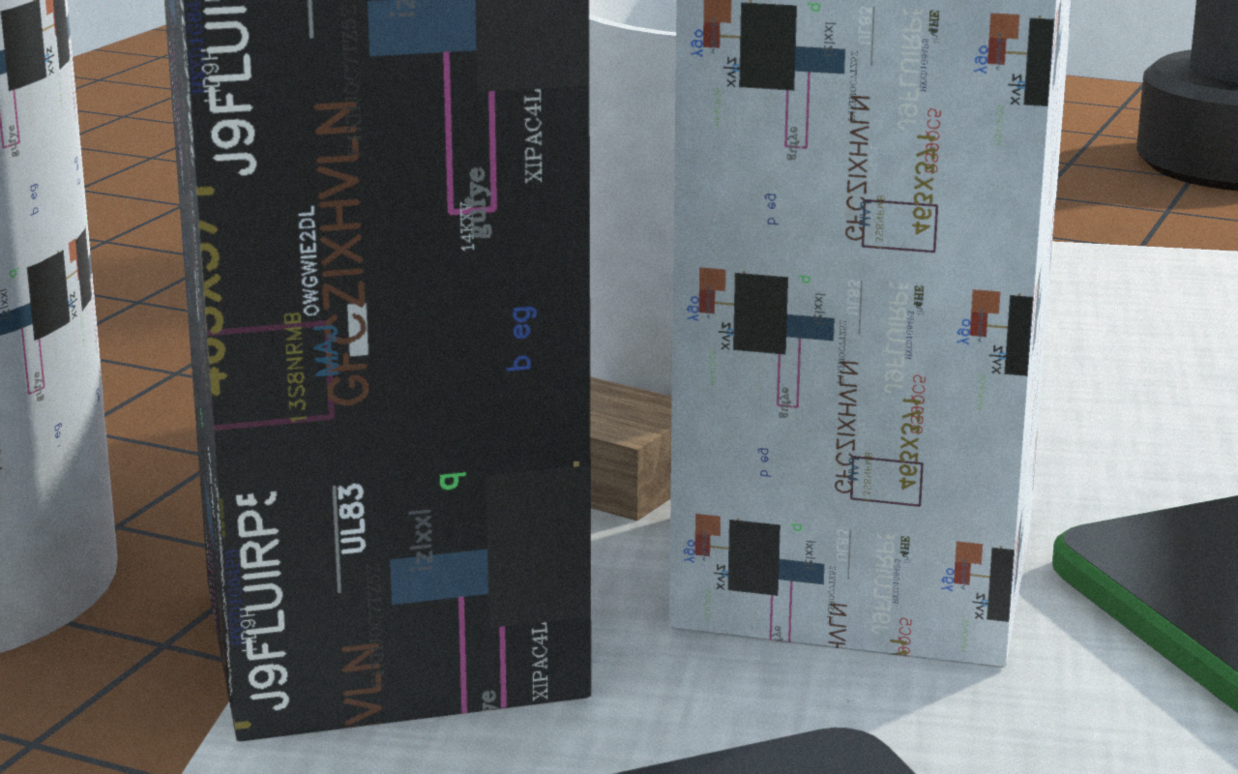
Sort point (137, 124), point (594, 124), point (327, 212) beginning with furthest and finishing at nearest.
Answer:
point (137, 124), point (594, 124), point (327, 212)

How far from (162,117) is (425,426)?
481mm

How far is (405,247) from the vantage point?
1.304ft

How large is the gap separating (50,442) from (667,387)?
15.6 centimetres

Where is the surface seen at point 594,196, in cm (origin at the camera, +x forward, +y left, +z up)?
(54.4, 0.6, 4.6)

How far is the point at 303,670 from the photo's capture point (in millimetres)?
423

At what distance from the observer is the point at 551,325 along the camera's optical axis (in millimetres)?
410

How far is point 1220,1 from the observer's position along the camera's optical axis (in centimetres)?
76.5

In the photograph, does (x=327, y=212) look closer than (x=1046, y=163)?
Yes

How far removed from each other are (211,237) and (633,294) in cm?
17.1

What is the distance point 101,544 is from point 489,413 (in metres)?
0.116

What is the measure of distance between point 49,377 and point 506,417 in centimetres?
10.4

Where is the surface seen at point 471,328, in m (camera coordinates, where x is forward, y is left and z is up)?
(0.406, 0.027, 0.011)

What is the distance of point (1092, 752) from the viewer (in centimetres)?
42.4

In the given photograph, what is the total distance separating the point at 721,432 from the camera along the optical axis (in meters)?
0.449

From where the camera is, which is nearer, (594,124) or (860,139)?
(860,139)

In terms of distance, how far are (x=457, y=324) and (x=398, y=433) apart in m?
0.023

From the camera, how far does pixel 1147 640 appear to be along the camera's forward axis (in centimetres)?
46.0

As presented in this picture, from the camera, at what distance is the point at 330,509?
0.412 m

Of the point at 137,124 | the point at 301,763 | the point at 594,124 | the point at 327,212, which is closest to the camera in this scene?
the point at 327,212

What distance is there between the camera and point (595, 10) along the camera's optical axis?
57.3cm

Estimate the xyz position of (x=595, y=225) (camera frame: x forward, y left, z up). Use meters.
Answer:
(0.546, 0.006, 0.040)
